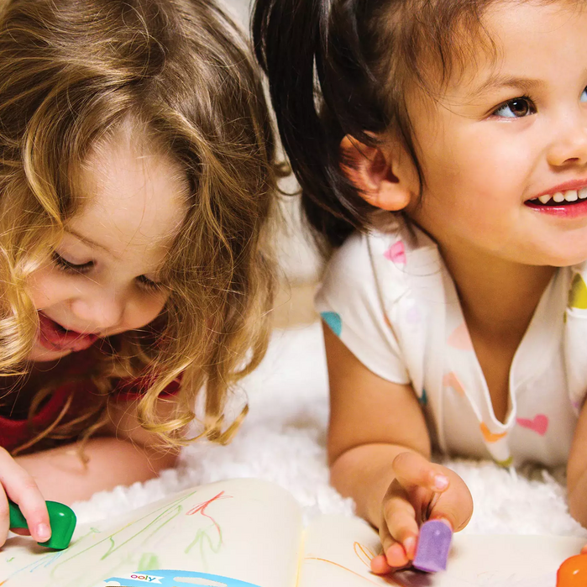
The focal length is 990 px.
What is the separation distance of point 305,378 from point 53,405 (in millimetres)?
366

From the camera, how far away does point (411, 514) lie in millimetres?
569

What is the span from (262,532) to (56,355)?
0.76 feet

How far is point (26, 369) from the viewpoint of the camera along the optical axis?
2.39ft

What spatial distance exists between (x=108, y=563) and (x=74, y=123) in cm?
27

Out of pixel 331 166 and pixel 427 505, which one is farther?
pixel 331 166

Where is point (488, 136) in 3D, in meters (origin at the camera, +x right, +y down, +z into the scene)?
(0.13, -0.10, 0.65)

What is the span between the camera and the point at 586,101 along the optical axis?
67 cm

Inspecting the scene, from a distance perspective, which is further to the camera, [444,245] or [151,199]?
[444,245]

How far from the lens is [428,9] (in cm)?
68

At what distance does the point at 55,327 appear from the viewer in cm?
69

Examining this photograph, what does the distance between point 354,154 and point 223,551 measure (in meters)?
0.34

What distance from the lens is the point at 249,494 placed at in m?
0.61

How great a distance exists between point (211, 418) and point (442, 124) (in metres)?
0.27

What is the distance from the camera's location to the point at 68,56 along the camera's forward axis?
637 millimetres

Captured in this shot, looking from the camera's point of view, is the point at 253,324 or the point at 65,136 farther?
the point at 253,324

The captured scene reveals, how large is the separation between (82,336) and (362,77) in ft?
0.90

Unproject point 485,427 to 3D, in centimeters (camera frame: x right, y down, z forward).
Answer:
(15, 11, 77)

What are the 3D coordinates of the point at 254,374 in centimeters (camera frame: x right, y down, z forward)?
(-4, 9, 106)

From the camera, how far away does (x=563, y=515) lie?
662 millimetres

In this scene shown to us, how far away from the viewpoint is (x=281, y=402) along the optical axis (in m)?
1.00
